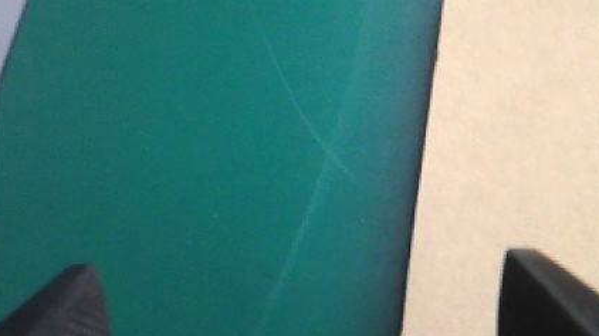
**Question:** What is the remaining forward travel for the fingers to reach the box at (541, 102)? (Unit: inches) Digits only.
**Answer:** 8.4

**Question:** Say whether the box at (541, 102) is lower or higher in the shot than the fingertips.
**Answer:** higher

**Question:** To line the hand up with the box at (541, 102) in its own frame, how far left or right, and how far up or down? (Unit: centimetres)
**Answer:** right 11.7 and down 3.7

